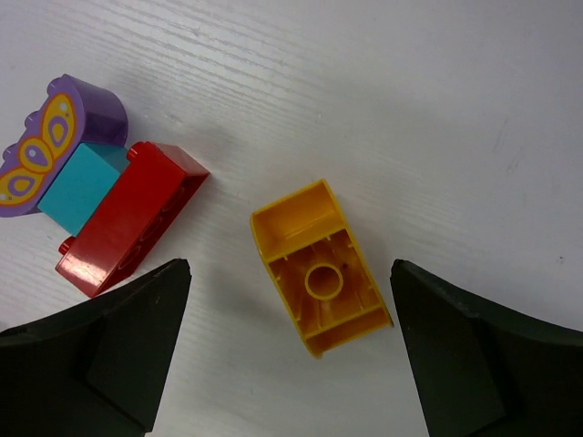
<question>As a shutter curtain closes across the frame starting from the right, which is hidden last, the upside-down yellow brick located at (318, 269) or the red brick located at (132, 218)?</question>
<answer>The red brick.</answer>
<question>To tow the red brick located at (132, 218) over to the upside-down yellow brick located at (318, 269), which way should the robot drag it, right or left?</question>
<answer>Right.</answer>
